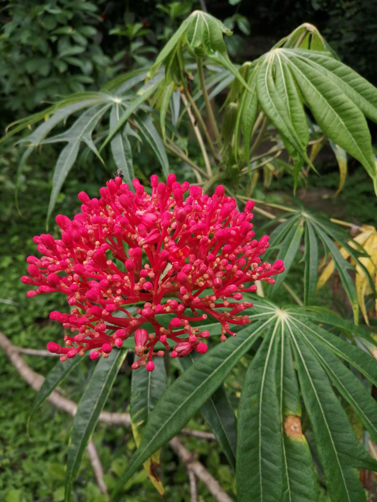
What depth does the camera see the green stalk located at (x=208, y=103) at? It's about 33.2 centimeters away.
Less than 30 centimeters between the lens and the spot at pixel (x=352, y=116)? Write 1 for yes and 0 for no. 1
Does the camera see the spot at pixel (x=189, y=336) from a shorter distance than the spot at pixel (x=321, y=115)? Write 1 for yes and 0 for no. 1
